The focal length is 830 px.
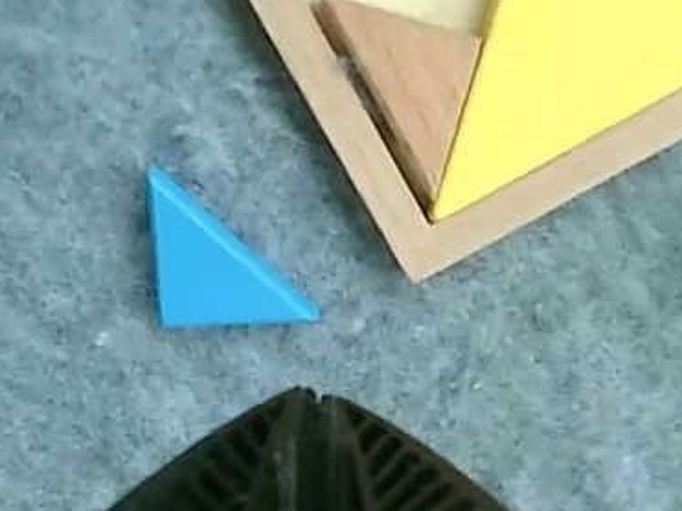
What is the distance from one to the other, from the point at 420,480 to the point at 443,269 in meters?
0.086

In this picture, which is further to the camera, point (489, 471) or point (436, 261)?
point (489, 471)

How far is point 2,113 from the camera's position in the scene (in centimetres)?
17.5

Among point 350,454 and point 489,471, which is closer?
point 350,454

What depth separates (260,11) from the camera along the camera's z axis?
0.163 meters

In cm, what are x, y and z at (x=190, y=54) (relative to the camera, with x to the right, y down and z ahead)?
(-3.1, -4.2, 17.3)

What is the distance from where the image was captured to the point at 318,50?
0.165 metres

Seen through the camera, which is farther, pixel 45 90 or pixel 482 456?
pixel 482 456

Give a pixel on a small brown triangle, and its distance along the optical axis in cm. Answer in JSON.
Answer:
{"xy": [410, 74], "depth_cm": 16.4}

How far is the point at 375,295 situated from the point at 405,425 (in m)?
0.033

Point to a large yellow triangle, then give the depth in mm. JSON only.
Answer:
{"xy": [611, 17], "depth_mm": 163}

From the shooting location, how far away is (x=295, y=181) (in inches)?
7.06

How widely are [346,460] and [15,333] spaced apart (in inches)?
4.18

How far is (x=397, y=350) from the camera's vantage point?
189mm

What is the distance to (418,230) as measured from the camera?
6.83 inches

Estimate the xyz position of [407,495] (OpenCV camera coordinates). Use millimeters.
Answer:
(8, 29, 101)

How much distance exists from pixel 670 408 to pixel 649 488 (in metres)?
0.021

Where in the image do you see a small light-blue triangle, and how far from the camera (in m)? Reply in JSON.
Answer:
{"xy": [210, 267], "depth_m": 0.176}

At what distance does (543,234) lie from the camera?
183mm

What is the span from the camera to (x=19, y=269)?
0.603 feet
